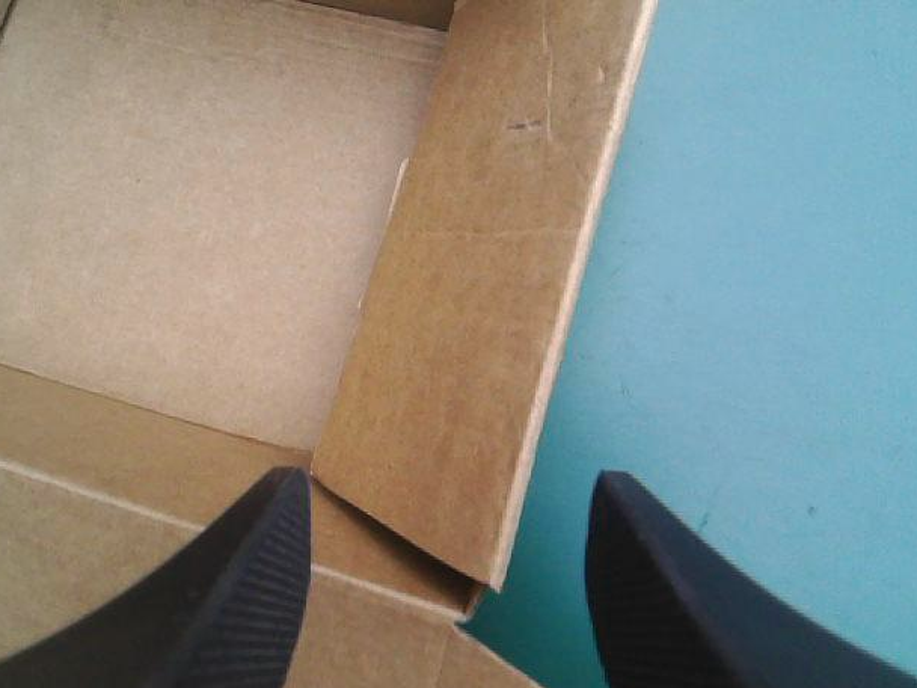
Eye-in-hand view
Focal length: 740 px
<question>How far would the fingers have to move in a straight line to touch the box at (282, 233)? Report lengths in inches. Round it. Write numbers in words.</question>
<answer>Eight inches</answer>
